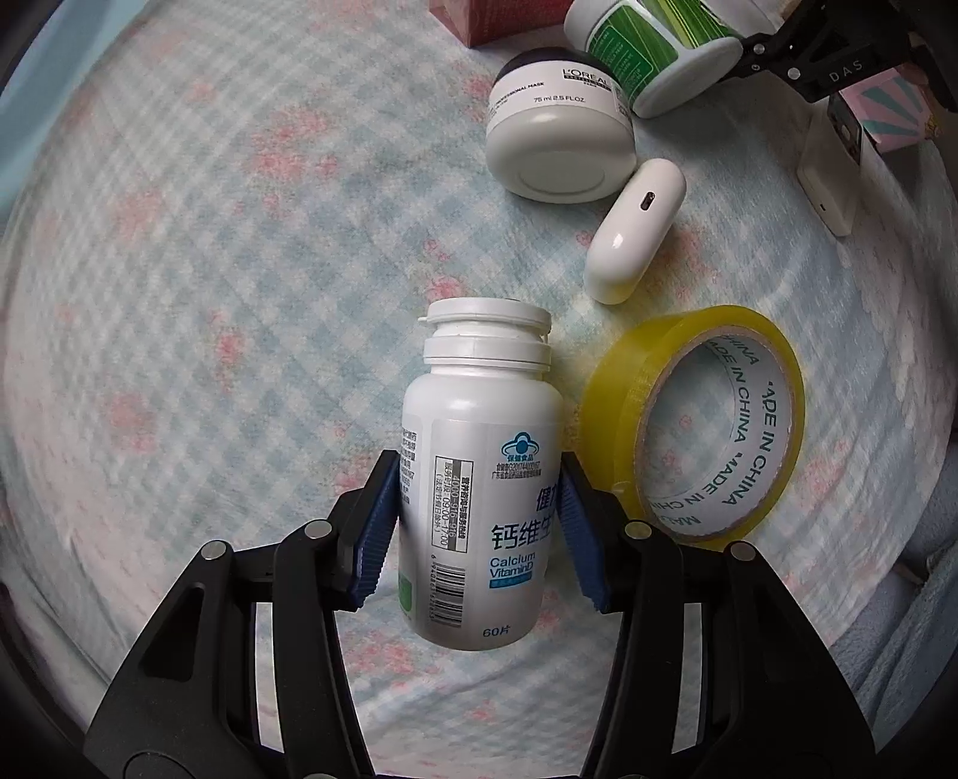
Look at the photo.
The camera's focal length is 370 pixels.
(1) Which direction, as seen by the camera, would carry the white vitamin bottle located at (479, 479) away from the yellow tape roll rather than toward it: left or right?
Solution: left
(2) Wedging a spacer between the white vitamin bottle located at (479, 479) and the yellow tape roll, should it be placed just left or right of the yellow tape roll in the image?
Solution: left
